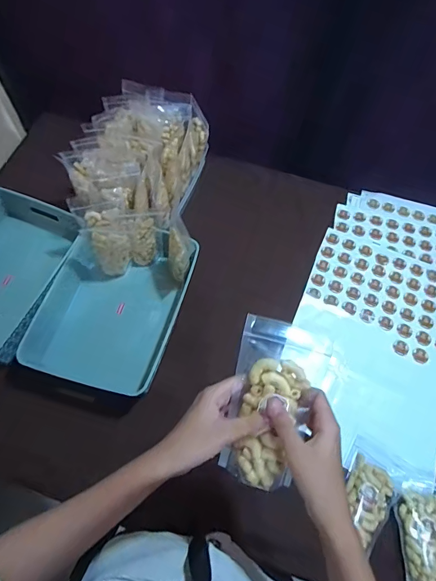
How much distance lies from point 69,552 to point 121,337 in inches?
15.62

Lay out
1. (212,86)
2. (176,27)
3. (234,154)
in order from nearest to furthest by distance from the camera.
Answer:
(176,27) < (212,86) < (234,154)

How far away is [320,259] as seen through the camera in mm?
815

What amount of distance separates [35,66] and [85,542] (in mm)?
1093

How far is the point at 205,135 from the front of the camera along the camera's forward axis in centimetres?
80.3

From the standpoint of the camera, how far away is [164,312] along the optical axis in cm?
74.6

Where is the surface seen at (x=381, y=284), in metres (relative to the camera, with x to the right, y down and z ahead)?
(0.354, -0.015, 0.793)

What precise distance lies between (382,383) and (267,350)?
0.42 metres

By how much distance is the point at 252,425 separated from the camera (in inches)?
14.96

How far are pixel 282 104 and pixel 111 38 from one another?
1.911 feet

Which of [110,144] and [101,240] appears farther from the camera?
[110,144]

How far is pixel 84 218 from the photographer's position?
685mm

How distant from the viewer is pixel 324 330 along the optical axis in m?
0.75

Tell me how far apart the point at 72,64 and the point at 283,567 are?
125.2cm

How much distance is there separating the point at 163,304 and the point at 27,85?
754mm

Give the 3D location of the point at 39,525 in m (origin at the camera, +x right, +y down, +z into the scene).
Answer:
(-0.165, 0.218, 0.358)

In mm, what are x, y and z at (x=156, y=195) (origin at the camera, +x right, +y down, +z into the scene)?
(-119, -185, 715)

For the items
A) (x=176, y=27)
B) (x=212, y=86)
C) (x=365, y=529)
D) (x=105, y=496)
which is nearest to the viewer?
(x=105, y=496)

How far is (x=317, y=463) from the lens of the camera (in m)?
0.36

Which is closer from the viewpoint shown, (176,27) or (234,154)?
(176,27)

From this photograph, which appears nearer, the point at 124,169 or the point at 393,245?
the point at 124,169

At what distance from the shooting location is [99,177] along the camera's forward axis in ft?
2.39

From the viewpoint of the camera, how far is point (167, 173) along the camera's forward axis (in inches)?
30.64
